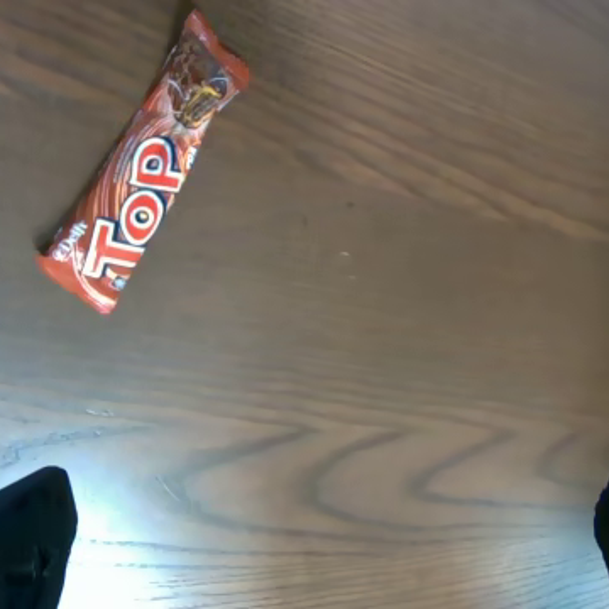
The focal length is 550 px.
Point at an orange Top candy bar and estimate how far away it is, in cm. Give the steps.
Location: (98, 244)
Opposite edges: (71, 290), (221, 47)
Span in pixels = √((221 - 71)² + (290 - 47)²) = 286 px
Physical span ≈ 17.0 cm
Distance = focal length · physical span / span in pixels = 550 · 17.0 / 286 = 32.7 cm
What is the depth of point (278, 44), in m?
0.368
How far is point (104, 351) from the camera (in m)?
0.328
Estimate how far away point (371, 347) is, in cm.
41.1
